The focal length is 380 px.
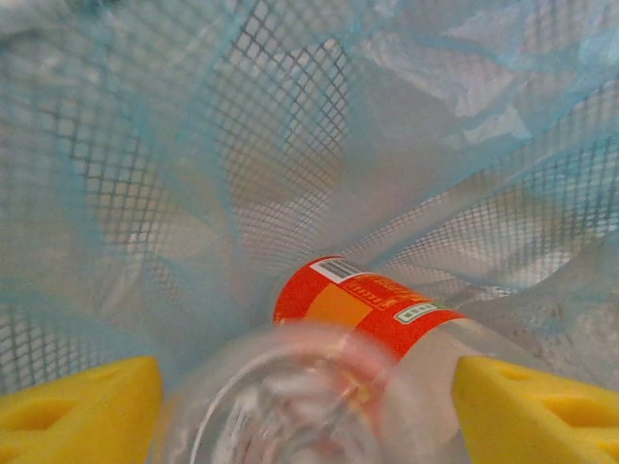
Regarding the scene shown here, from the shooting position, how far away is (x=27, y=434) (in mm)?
59

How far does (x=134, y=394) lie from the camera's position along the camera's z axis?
3.15 inches

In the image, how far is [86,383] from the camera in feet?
0.247

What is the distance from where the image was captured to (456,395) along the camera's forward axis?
0.094 meters

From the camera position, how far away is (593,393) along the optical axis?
70mm

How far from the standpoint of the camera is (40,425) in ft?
0.233

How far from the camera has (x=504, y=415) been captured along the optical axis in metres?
0.071

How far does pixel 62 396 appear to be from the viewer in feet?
0.231
